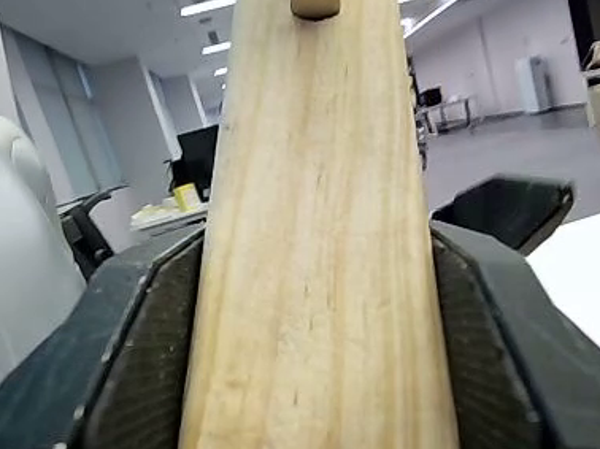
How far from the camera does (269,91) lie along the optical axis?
100 mm

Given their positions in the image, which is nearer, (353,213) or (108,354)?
(108,354)

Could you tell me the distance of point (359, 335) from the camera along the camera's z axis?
0.07 meters

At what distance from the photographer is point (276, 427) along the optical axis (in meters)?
0.07

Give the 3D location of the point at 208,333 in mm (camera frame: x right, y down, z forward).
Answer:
(-15, 18, 79)

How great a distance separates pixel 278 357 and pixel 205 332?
0.01 m

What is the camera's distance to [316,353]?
2.93 inches

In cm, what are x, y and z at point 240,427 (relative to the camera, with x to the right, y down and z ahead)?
(-0.9, 2.9, 7.1)

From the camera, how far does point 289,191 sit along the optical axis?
90mm

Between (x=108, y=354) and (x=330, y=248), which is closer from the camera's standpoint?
(x=108, y=354)

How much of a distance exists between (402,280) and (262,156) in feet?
0.12

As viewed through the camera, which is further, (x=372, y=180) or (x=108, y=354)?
(x=372, y=180)

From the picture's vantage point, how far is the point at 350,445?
0.07 meters

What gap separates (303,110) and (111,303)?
2.06 inches

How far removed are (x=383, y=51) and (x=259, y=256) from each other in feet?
0.17

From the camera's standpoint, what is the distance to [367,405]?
7.0 cm

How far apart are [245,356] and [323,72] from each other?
0.06 metres

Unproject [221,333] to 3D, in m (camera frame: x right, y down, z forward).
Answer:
(-0.013, 0.017, 0.078)

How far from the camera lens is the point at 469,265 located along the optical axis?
69 millimetres

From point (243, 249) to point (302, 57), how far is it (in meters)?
0.04

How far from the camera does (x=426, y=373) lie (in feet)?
0.23
